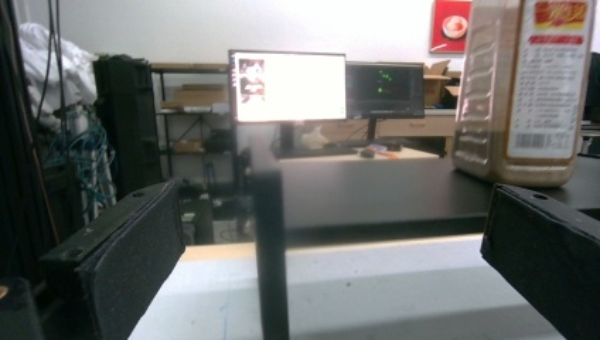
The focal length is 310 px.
1. Would you say the point at (x=4, y=138) is behind the point at (x=445, y=97), depth-wise, from the camera's view?
a: No
b: Yes
a: No
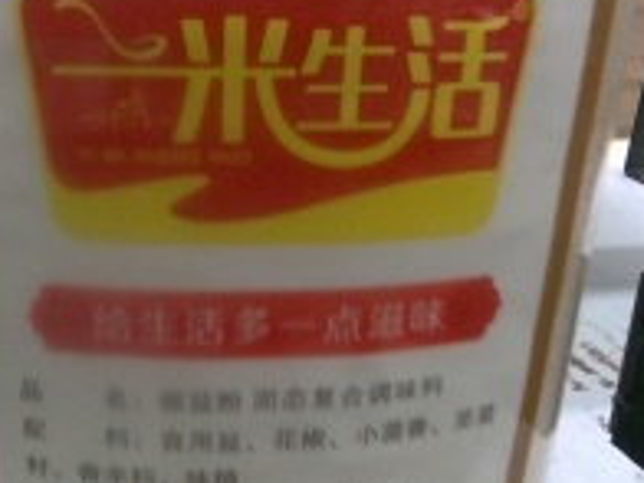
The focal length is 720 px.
2. Would you say the point at (x=517, y=359) is behind the point at (x=593, y=307), depth-wise, from the camera's view?
a: Yes
b: No
b: No
